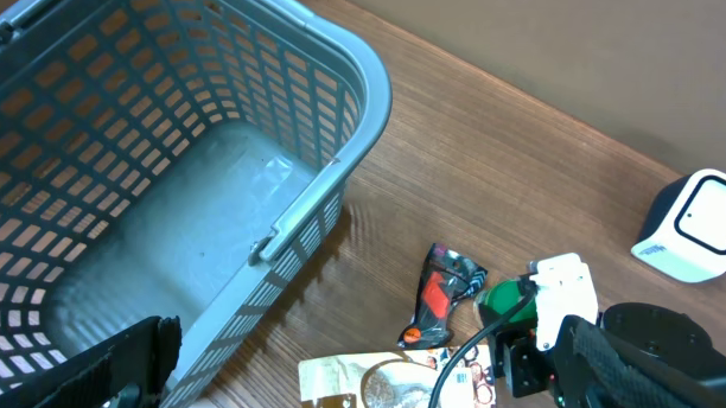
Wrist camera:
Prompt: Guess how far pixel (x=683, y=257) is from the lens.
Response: 47.3 centimetres

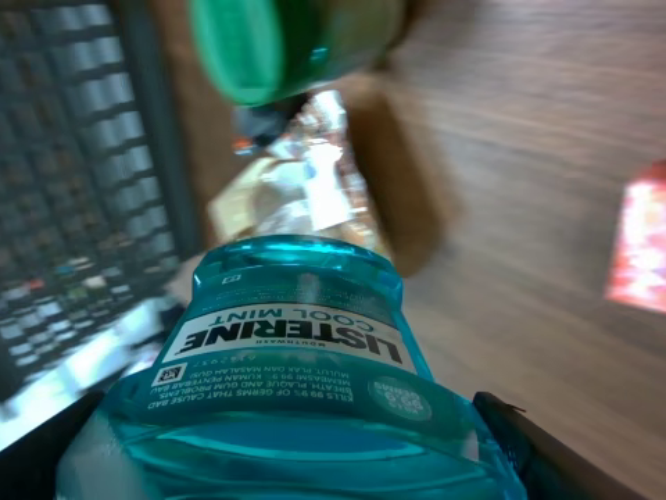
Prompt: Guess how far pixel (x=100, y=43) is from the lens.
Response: 37.0 centimetres

